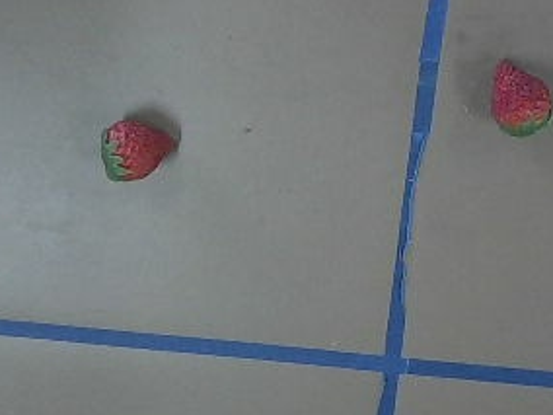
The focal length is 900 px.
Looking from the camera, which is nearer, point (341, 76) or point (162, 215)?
point (341, 76)

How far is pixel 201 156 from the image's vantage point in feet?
1.61

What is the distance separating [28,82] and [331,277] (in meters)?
0.19

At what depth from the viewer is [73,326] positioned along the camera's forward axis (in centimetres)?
52.7

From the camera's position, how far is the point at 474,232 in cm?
48.9

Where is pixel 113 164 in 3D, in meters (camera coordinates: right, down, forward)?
(-0.082, -0.022, 0.466)

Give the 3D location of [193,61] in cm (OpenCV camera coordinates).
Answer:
(-4.3, -7.7, 47.5)

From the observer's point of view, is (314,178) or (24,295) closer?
(314,178)

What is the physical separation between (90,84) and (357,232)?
163 mm

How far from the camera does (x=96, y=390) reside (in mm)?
538

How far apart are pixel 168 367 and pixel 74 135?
0.14 metres

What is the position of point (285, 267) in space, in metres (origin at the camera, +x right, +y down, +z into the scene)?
(0.005, 0.033, 0.505)

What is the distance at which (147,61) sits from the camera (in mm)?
477

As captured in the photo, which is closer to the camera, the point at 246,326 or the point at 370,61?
the point at 370,61

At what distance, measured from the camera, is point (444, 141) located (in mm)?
476

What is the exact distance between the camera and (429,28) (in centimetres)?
45.8

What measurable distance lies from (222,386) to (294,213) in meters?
0.11

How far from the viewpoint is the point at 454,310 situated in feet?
1.65

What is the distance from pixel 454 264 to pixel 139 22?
8.39 inches

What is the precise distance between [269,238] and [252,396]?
95 mm

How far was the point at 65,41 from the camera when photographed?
478mm
